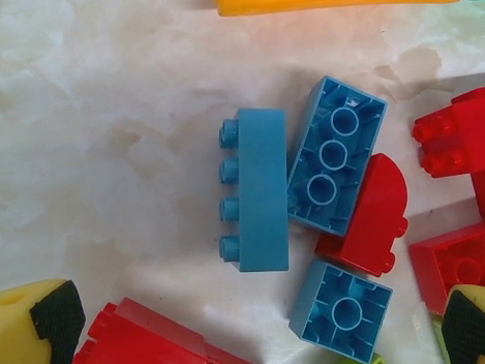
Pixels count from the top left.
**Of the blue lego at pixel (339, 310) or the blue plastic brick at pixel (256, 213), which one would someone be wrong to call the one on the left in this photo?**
the blue lego

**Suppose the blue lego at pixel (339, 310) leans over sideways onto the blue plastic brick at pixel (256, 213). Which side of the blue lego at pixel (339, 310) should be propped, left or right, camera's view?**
left

